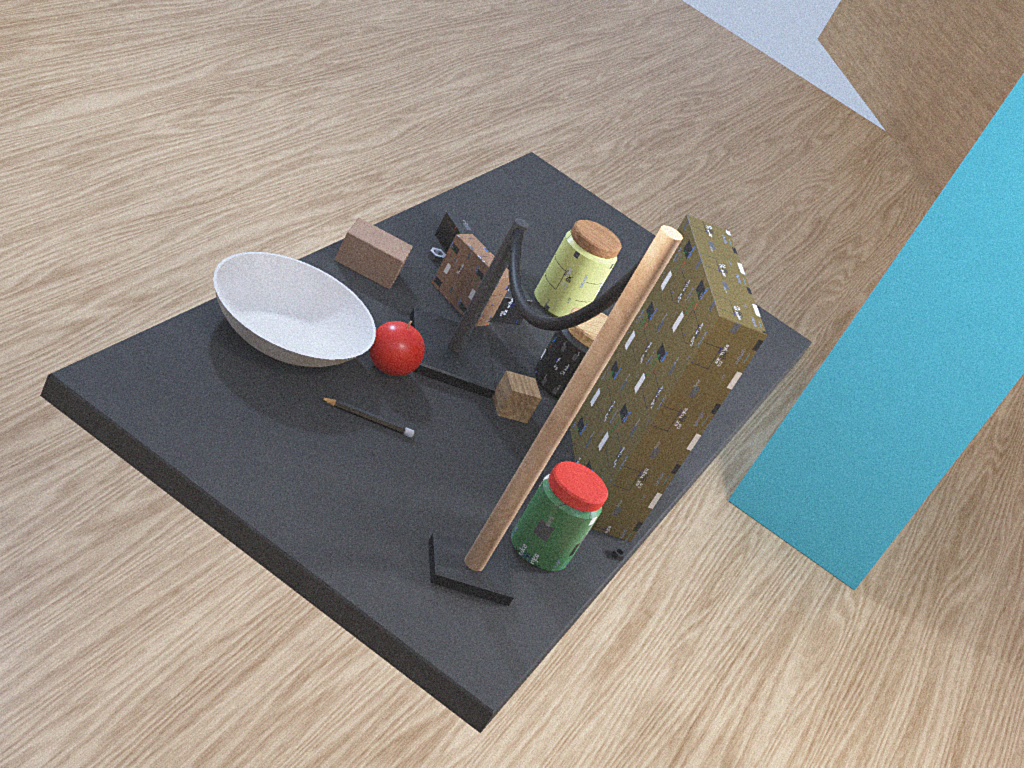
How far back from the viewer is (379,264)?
1.862 m

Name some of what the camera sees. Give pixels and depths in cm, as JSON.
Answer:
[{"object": "pencil", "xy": [370, 417], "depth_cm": 163.1}, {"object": "bowl", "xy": [292, 310], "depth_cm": 172.9}]

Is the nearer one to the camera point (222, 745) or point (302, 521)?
point (302, 521)

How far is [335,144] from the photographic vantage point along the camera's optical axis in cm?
374.9

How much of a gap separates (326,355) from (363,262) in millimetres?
214

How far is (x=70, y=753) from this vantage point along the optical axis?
1.993 metres

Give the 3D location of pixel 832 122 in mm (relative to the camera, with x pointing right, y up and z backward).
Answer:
(1195, 975, -5801)

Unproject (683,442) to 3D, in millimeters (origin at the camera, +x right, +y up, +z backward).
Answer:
(177, -60, -1605)

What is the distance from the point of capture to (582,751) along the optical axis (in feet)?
7.983

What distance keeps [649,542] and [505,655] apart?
62.13 inches

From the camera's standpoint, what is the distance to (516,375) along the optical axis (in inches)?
69.77

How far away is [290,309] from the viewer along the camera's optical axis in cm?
172.9

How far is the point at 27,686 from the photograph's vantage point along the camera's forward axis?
6.714ft

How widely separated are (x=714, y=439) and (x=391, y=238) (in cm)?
47.3

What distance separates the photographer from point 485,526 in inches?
57.90

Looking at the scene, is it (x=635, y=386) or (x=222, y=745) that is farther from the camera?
(x=222, y=745)

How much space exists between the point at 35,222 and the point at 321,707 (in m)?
1.183

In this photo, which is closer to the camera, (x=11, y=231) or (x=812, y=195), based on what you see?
(x=11, y=231)
